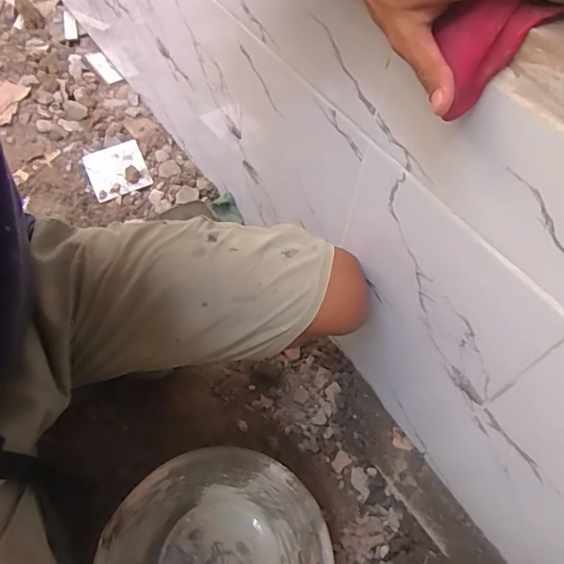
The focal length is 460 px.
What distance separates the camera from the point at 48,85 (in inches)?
46.67

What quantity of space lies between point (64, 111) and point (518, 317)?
1.128 metres

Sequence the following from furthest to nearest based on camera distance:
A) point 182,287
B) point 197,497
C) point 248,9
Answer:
point 197,497 → point 248,9 → point 182,287

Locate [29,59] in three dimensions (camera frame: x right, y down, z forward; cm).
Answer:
(-67.9, -59.9, 124.4)

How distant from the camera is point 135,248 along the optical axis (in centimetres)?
50.7

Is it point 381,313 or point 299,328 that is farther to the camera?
point 381,313

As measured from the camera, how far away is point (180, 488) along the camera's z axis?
579 mm

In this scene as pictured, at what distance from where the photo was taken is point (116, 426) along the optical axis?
2.380 feet

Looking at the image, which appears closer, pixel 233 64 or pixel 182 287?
pixel 182 287

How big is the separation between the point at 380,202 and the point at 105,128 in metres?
0.836

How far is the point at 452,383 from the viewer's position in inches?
20.85

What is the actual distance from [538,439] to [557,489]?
0.189 ft

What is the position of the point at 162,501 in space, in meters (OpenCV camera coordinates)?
(-0.145, 0.266, 0.560)

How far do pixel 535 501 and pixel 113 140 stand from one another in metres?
1.037

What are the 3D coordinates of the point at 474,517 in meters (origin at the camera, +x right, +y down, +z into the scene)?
(0.266, 0.324, 0.638)

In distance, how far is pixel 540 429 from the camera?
445 millimetres

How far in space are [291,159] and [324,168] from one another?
0.073 meters

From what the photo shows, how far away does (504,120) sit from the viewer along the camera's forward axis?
33.3 centimetres

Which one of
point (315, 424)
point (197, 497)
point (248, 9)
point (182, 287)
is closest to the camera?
point (182, 287)

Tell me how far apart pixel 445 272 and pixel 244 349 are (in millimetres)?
230

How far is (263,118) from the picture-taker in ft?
2.062

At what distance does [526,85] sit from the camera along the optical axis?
30.9cm

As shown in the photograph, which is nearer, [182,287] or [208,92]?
[182,287]
